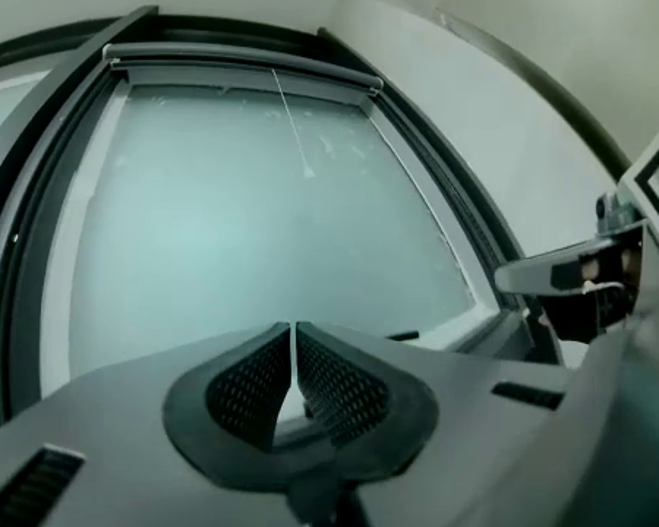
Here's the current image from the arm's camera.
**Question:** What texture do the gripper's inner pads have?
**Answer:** They have a grid of small raised bumps or dimples.

**Question:** Which is the closer of the two, pixel column 384, row 234 or pixel column 169, row 308?
**Answer:** Pixel column 169, row 308 sits closer.

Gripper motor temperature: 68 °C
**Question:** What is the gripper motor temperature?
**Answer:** 68 °C

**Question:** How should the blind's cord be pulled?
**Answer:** Grip its end and pull gently straight down.

**Question:** At what distance from the camera does pixel column 268, row 173 appear? Use inches.
**Answer:** 15.0 inches.

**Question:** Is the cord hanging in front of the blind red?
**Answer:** No, it's white.

**Question:** what is distance between pixel column 330, row 300 and pixel column 268, row 173
Use inches.
**Answer:** roughly 10.1 inches

**Question:** Please report the distance between the lens and the roller bar at pixel column 246, row 57. Use inches.
**Answer:** Maybe 14.9 inches.

